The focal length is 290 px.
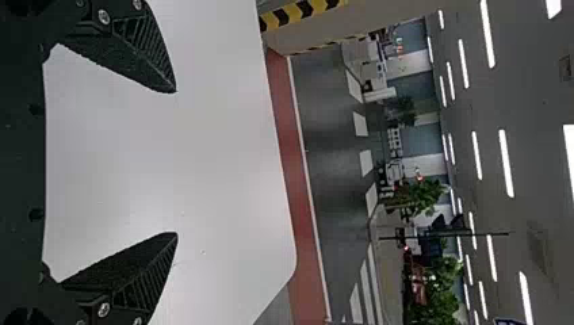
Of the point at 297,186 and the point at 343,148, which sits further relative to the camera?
the point at 343,148

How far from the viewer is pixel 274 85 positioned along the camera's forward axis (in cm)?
273.1

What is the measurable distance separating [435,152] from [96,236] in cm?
1516.1

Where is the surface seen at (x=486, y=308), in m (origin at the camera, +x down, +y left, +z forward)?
(4.285, -5.697, 8.493)

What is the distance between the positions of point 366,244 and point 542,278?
2.700 m

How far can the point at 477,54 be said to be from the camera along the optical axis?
6301mm

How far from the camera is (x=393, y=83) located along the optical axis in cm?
1361.4

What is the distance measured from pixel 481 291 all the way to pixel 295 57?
9428 millimetres

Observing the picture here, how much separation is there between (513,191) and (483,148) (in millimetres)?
1884

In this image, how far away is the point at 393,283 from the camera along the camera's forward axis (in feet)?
25.998

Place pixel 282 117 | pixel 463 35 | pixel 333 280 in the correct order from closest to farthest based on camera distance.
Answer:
1. pixel 282 117
2. pixel 333 280
3. pixel 463 35

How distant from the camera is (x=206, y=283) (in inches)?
13.96

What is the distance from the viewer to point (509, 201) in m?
5.499

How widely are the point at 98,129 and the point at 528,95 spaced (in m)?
5.214

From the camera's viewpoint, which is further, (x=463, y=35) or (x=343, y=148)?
(x=463, y=35)

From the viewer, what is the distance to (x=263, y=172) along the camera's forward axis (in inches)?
20.54

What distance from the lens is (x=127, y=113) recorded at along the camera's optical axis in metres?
0.293

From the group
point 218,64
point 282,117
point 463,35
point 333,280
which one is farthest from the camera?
point 463,35

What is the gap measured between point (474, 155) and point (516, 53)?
416.1cm

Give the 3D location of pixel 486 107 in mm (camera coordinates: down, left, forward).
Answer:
(-1128, -4105, 6128)

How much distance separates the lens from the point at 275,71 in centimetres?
279.9

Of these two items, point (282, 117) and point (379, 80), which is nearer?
point (282, 117)

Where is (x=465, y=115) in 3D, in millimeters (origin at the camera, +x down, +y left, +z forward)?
(-1283, -4894, 8232)
